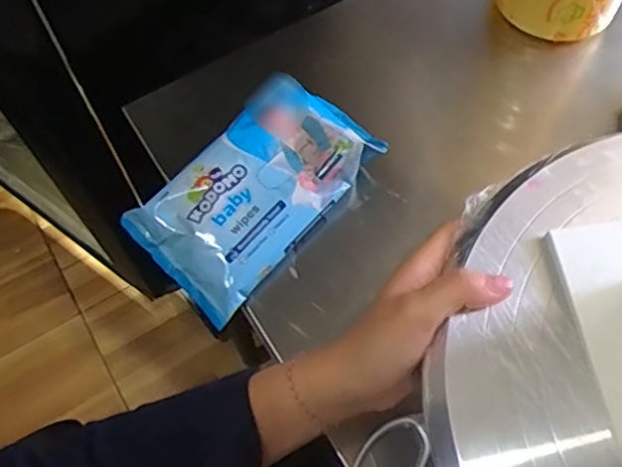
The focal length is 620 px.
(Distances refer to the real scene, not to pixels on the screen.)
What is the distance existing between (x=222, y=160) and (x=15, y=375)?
96.3 centimetres

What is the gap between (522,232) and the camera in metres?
0.315

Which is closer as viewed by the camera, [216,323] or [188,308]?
[216,323]

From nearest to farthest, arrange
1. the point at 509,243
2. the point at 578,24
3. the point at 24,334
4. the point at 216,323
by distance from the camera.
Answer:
the point at 509,243, the point at 216,323, the point at 578,24, the point at 24,334

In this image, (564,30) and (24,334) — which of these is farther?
(24,334)

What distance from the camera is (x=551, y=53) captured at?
0.575 meters

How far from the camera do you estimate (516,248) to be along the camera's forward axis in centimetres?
31.1

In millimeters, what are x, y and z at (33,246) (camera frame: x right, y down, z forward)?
(-584, 28, 1304)

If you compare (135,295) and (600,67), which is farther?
(135,295)

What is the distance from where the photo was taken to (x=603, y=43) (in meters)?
0.564

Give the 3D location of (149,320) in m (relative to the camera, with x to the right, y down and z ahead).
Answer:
(-0.323, 0.174, 1.238)

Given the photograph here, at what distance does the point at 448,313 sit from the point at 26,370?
3.712 ft

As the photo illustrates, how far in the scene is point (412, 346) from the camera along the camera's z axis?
0.962ft

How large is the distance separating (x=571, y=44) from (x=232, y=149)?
32.4cm

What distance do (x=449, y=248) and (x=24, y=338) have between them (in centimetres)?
111.0

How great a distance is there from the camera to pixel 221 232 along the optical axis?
17.08 inches

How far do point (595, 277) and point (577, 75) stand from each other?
1.145ft

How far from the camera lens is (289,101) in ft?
1.540

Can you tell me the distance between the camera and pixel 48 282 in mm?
1273

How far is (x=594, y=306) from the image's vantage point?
0.291 meters

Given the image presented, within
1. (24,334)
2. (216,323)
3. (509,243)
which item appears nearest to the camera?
(509,243)

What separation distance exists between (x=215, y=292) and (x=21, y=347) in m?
0.942

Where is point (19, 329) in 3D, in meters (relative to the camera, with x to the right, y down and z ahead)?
(-0.575, 0.189, 1.223)
